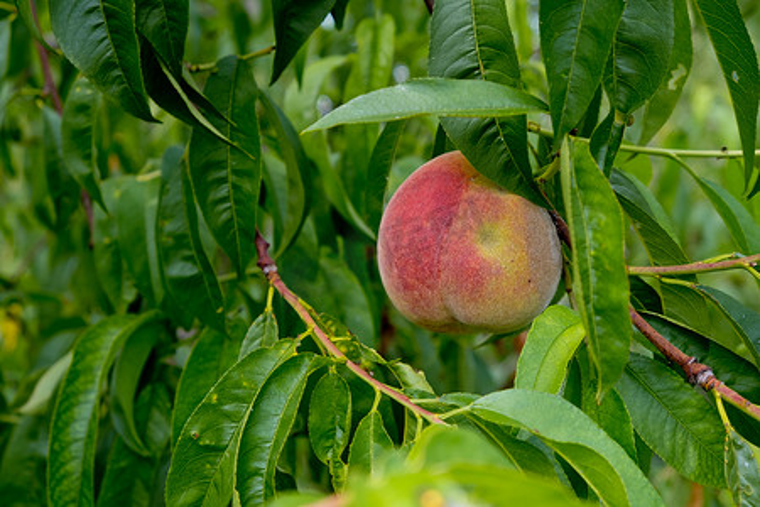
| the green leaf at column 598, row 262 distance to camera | 39.8 cm |
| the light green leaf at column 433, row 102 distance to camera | 41.5 cm |
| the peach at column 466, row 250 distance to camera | 48.3 cm |
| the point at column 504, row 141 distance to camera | 46.0 cm |
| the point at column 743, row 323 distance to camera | 48.8 cm |
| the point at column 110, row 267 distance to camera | 70.4 cm |
